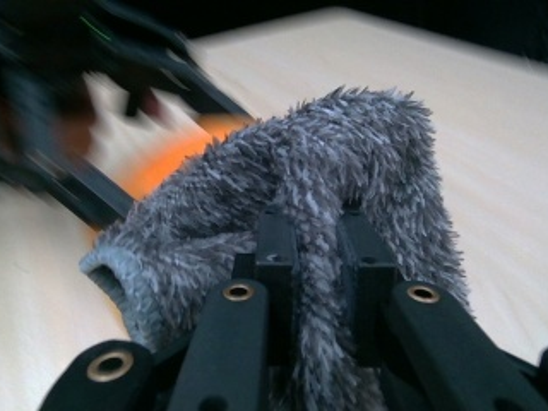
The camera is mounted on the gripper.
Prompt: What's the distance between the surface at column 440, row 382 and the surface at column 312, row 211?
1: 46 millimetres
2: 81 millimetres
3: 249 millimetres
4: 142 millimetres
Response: 1

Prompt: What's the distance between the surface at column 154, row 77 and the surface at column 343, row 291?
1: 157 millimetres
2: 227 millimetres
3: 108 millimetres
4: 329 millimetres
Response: 1

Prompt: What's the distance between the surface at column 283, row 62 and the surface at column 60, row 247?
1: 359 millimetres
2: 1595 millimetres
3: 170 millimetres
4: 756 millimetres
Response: 1

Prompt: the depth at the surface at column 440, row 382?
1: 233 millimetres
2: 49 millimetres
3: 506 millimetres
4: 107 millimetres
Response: 2

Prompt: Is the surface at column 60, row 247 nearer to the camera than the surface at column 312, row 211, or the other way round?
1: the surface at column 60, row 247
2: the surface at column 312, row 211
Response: 2

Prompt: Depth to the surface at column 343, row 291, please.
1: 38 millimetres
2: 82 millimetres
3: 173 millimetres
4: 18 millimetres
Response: 2

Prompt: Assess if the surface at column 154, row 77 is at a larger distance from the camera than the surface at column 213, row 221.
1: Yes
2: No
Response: 1

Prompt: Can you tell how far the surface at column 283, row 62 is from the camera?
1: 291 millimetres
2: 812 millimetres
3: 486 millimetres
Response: 3

